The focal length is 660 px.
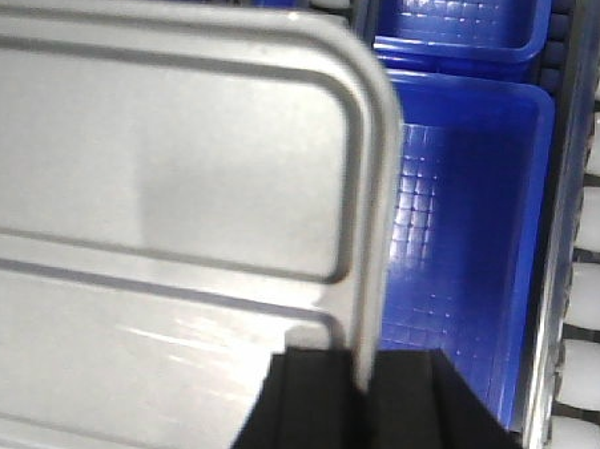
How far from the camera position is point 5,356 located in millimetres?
168

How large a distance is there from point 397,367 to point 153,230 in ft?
0.210

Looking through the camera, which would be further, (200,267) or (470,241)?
(470,241)

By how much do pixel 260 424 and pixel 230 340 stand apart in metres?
0.049

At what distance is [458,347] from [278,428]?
70.8 centimetres

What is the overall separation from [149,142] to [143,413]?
0.209 ft

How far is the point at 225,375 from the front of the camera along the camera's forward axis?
0.152 metres

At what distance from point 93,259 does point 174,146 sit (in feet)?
0.104

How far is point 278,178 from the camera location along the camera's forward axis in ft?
0.464

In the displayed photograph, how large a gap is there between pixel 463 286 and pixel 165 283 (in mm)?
684

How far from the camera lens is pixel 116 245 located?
5.86 inches

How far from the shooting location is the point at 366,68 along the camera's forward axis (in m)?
0.134

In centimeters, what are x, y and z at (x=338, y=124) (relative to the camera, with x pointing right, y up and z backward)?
(0.8, 2.1, -13.7)

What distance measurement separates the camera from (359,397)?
11.3cm

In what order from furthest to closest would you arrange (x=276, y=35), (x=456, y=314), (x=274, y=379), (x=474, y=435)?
(x=456, y=314), (x=276, y=35), (x=274, y=379), (x=474, y=435)

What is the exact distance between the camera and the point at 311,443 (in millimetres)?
93

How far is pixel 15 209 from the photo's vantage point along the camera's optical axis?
15.9 cm

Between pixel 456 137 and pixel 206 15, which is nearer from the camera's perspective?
pixel 206 15

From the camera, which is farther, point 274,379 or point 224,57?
point 224,57

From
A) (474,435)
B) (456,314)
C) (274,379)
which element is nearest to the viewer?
(474,435)

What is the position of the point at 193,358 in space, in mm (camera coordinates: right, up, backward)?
(-24, -30, -152)

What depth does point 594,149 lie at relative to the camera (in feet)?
0.991

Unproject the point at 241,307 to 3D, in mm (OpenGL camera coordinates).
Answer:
(-13, -18, -144)
